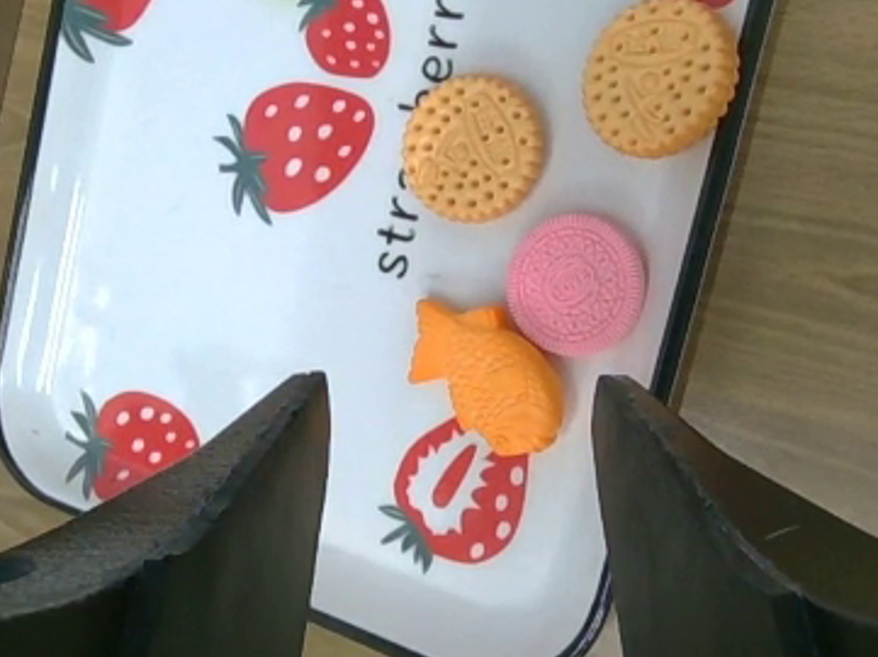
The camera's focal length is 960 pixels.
[request] The pink disc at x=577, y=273 remains still. In the picture, must the orange fish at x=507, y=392 travel down or up to get to it?
A: up B: down
[reply] A
[request] Which way must the pink disc move, left or right in the image, to line up with the gripper?
A: left B: right
[reply] A
[request] Going sideways, which direction moves the gripper toward the orange fish: right or left?
A: right B: left
[reply] A
[request] Does a forward translation of 200 mm carry the gripper's fingertips past the point level with the pink disc?
A: No B: Yes
[reply] B
